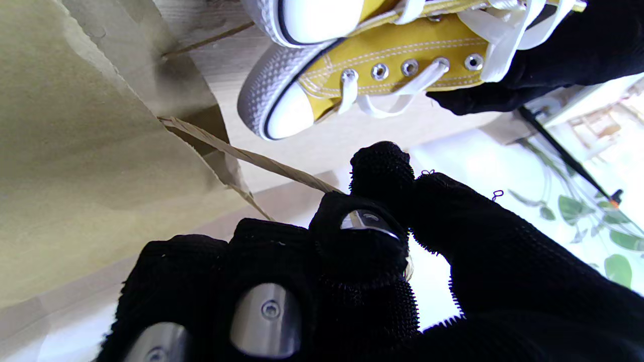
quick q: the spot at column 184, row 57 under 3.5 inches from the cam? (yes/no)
No.
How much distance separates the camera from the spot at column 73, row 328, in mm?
344 millimeters.
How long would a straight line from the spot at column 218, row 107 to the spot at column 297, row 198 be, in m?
0.281 meters.
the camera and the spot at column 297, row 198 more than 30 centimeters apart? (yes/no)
Yes.
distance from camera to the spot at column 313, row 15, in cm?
11.3 centimeters.
